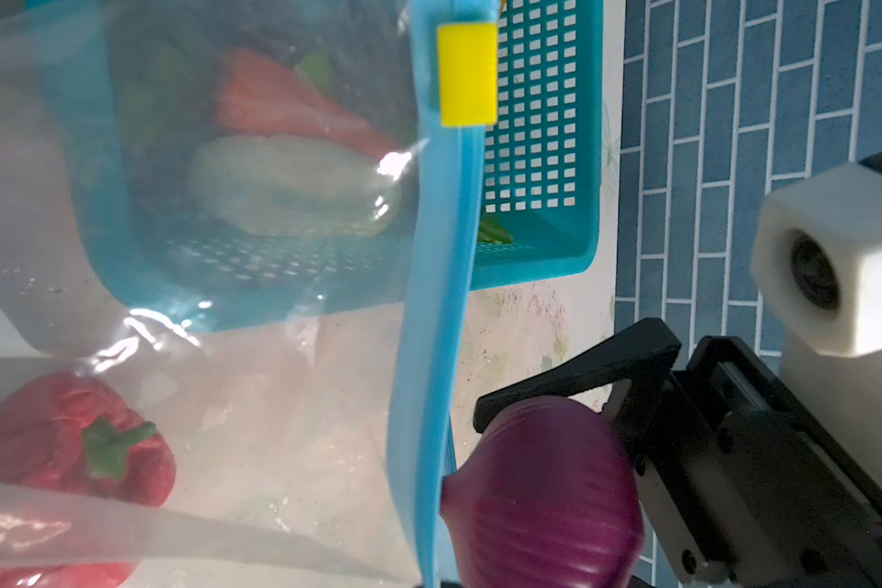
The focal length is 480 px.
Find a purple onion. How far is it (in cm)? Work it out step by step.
Position in the image: (540, 498)
Edge pixels: (454, 551), (635, 485)
Span in the image = √((635 - 454)² + (551 - 485)²) = 193 px
Real span ≈ 5.3 cm
Distance = focal length × real span / span in the image = 480 × 5.3 / 193 = 13.2 cm
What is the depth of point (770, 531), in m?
0.13
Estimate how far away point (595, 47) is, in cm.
37.1
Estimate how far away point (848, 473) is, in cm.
12.2
